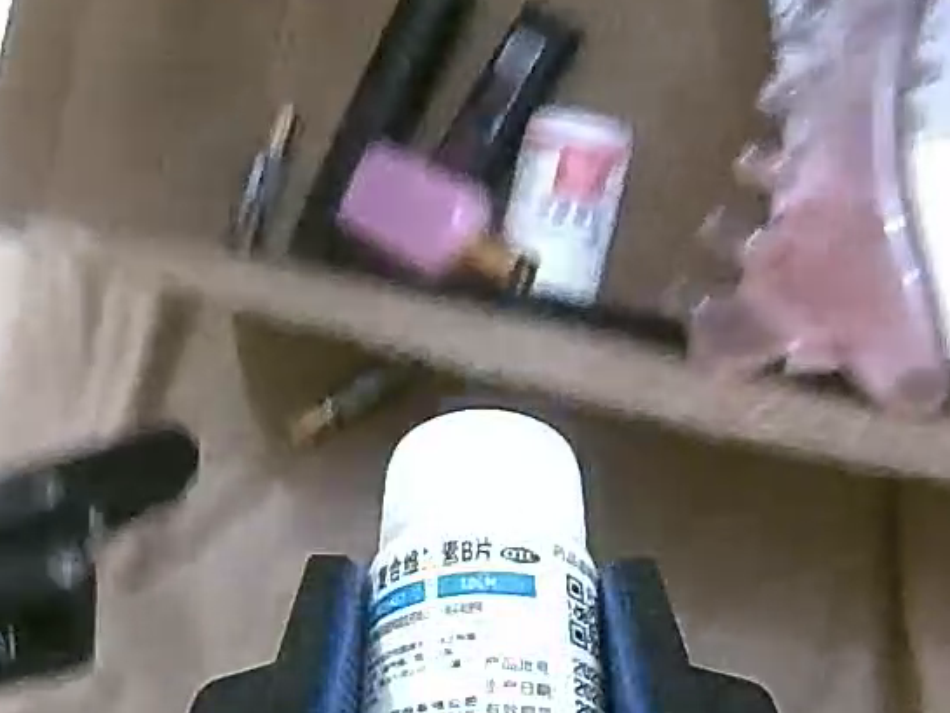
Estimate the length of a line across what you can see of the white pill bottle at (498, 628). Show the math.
Real span ≈ 2.4 cm
Opposite edges: (368, 628), (598, 628)
Span in pixels = 598 - 368 = 230 px
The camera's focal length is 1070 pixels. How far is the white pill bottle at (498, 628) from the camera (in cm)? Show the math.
Distance = focal length · real span / span in pixels = 1070 · 2.4 / 230 = 11.2 cm
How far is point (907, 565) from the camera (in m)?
0.214
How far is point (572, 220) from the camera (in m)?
0.251
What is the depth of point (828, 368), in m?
0.191
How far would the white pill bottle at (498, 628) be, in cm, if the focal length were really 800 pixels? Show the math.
Distance = focal length · real span / span in pixels = 800 · 2.4 / 230 = 8.3 cm
